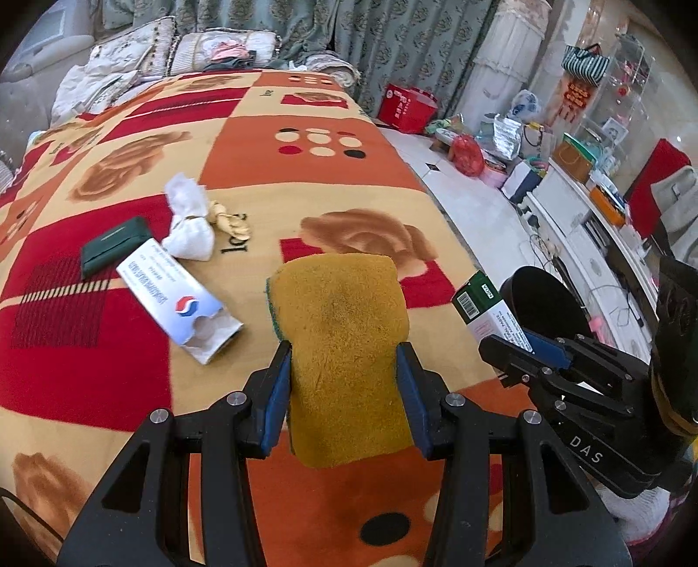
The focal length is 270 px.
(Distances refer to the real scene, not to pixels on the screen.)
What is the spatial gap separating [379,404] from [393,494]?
10.0cm

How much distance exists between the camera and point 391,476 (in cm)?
15.0

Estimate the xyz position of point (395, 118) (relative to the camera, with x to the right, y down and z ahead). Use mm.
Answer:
(391, -1311, 1805)

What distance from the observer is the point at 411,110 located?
5.564 feet

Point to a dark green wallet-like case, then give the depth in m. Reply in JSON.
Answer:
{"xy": [116, 246], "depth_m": 0.191}

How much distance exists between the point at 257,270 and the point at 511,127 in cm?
213.5

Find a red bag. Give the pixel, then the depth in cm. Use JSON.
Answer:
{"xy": [408, 109], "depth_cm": 168.1}

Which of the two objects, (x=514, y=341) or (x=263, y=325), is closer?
(x=514, y=341)

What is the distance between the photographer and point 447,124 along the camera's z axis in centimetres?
173.5

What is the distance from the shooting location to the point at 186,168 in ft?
0.968

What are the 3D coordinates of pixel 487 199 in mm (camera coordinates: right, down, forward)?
(921, -558, 1507)

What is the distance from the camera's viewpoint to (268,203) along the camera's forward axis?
27.9cm

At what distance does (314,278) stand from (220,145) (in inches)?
13.86

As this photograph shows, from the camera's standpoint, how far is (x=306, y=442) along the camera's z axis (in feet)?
0.317

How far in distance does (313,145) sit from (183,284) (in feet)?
1.001

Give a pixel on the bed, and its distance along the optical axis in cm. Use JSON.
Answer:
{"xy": [270, 131], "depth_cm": 39.0}

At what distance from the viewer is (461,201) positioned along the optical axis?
1387mm

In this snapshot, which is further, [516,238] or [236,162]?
[516,238]

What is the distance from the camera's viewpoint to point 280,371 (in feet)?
0.314

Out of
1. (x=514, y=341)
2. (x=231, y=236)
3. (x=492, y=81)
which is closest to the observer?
(x=514, y=341)
